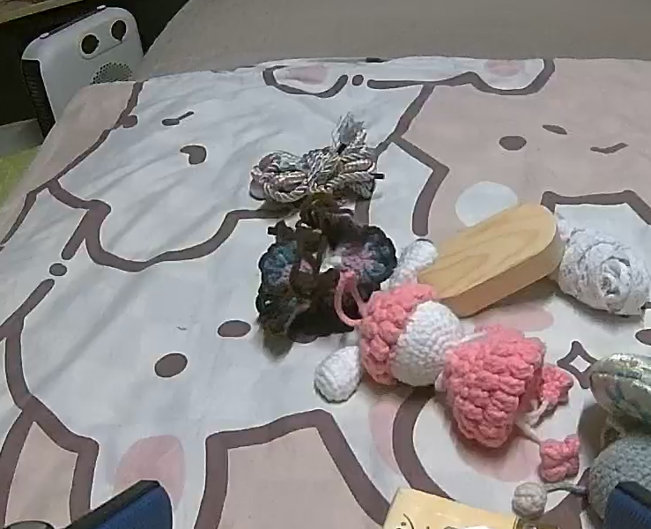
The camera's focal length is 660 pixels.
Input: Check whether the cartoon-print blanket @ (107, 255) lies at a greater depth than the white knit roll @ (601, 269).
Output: yes
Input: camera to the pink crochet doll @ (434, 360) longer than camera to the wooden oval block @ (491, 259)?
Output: no
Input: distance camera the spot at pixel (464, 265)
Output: 38.7 cm
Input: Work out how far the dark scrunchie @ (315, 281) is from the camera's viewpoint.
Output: 36.8 cm
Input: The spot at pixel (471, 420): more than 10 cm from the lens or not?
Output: yes
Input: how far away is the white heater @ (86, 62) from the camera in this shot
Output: 108.7 cm
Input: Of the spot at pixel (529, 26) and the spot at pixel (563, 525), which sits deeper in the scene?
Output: the spot at pixel (529, 26)
